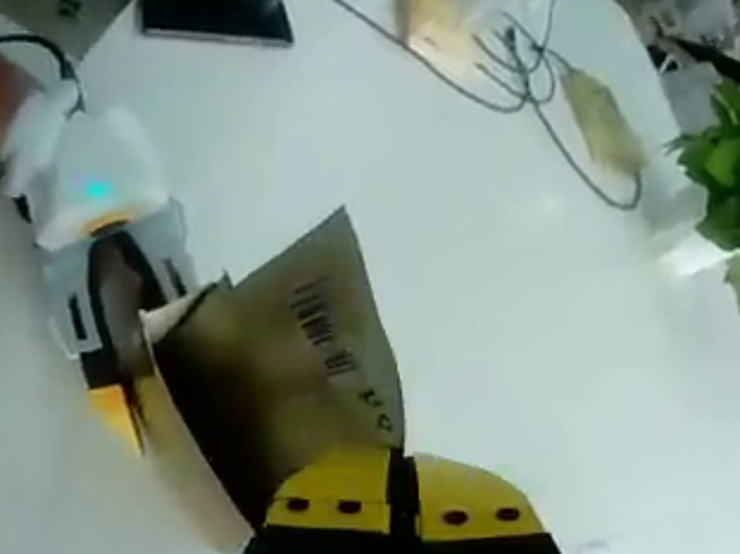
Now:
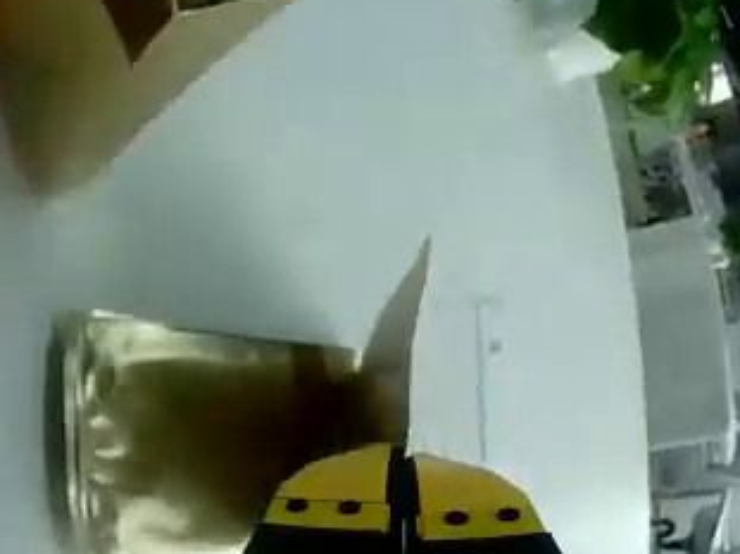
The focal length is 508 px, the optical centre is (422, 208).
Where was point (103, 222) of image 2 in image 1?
out of view
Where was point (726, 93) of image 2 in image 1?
out of view
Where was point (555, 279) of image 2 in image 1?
[673, 493]
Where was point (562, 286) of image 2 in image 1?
[681, 497]
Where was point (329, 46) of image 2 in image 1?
[444, 366]
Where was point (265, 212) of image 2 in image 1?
hidden
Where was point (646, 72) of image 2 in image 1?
out of view
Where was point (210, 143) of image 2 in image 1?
hidden
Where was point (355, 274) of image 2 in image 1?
out of view
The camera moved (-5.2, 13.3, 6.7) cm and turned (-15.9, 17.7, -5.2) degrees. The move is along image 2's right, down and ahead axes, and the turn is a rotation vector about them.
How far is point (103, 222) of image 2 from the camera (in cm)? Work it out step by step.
Match in image 1: out of view, so can't triangulate
Depth ~ 19.7 cm
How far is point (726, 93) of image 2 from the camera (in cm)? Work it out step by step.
Match in image 1: out of view, so can't triangulate
Depth ~ 493.3 cm
